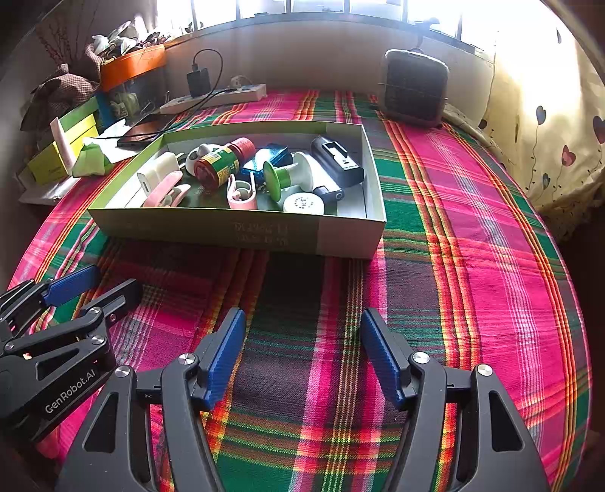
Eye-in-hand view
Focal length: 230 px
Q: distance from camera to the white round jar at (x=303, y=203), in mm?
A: 151 mm.
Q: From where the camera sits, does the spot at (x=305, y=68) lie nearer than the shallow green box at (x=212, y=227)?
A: No.
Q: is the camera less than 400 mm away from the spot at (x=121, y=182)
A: Yes.
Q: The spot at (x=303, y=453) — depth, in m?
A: 0.079 m.
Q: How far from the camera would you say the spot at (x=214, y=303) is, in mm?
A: 129 mm.
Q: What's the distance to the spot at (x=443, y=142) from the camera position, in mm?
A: 286 mm.
